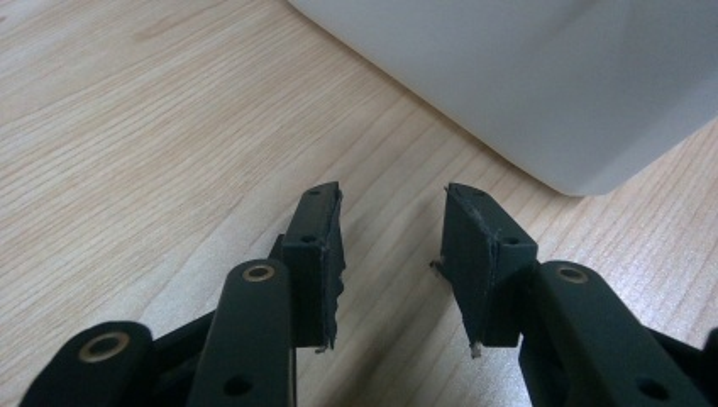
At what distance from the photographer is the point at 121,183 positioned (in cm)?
12.2

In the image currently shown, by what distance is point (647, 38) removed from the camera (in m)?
0.068

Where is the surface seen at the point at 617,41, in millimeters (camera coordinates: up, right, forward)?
(32, 51, 72)

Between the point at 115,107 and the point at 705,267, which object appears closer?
the point at 705,267

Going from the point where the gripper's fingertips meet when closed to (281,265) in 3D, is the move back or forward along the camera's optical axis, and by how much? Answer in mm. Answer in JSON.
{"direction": "back", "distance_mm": 41}

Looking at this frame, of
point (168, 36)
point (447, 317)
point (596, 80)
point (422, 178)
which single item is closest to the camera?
point (596, 80)

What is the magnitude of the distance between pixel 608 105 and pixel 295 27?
0.122 metres

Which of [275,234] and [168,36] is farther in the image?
[168,36]

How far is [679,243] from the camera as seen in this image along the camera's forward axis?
0.112 metres

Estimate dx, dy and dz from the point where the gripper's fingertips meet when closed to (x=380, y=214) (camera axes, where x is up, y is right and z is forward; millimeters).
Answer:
(3, -3, 4)

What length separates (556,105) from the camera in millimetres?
92

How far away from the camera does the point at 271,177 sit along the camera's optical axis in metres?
0.123

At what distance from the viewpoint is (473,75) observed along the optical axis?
105 millimetres

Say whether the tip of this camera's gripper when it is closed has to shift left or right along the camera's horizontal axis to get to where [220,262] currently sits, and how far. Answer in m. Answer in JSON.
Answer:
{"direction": "left", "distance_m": 0.052}

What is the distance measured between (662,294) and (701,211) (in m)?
0.035

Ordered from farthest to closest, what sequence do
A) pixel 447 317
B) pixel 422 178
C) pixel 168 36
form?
1. pixel 168 36
2. pixel 422 178
3. pixel 447 317

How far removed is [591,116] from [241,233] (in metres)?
0.101

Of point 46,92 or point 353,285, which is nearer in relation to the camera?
point 353,285

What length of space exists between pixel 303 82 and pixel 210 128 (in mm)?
39

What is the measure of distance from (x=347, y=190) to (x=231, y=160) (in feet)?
0.138

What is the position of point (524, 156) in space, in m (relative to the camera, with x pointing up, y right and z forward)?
(0.014, 0.051, 0.112)

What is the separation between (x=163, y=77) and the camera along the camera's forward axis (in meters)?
0.143

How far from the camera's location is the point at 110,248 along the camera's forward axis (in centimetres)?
11.2

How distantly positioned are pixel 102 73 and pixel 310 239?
13.0 centimetres

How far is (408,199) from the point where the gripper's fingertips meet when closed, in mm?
12

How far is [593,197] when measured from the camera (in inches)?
4.68

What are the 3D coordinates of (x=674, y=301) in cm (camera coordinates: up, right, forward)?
(-2.8, 9.1, 10.4)
